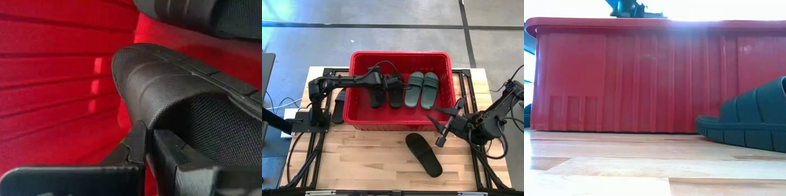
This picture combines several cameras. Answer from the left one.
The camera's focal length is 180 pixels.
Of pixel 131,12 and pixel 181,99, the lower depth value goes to pixel 181,99.
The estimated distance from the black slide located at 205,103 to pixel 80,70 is 14.6 cm.
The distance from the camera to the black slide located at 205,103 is 11.1 cm.
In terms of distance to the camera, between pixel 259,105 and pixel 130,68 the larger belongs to pixel 130,68.
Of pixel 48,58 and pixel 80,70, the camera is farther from pixel 80,70.
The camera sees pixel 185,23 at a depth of 15.8 cm.
